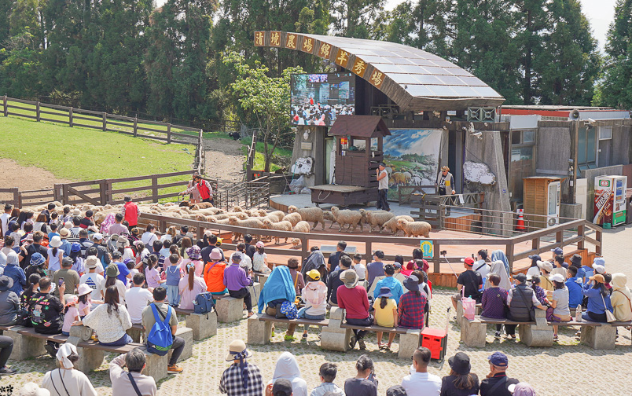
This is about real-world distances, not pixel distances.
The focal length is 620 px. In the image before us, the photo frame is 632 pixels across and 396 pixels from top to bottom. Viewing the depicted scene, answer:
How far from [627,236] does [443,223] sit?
883cm

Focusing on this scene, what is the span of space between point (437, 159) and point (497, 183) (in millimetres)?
2329

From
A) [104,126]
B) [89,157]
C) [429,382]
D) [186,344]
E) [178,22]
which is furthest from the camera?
[178,22]

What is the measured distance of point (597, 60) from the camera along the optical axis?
39.8m

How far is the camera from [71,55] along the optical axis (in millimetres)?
48880

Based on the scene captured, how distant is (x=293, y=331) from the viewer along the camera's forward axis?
37.3ft

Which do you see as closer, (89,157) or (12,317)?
(12,317)

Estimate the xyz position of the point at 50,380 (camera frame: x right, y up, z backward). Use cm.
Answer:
(-289, -199, -677)

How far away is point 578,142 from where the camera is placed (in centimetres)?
2621

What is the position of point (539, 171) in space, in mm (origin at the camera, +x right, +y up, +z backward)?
(9231, 1089, -25592)

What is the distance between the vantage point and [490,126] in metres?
22.8

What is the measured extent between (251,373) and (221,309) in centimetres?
538

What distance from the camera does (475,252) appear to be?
58.7 feet

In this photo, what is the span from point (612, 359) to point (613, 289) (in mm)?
1344

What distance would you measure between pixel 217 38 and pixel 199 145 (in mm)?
13073

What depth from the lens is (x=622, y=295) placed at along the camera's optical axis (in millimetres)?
11462

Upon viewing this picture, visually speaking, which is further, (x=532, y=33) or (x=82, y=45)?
(x=82, y=45)

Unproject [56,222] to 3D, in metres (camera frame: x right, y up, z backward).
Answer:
(-6.31, -0.60, -15.07)

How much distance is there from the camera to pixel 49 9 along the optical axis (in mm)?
50773

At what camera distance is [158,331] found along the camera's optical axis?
8.85 meters

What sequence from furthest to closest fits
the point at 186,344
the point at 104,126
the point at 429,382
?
the point at 104,126 > the point at 186,344 > the point at 429,382

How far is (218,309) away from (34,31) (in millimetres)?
53480

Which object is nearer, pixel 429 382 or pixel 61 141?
pixel 429 382
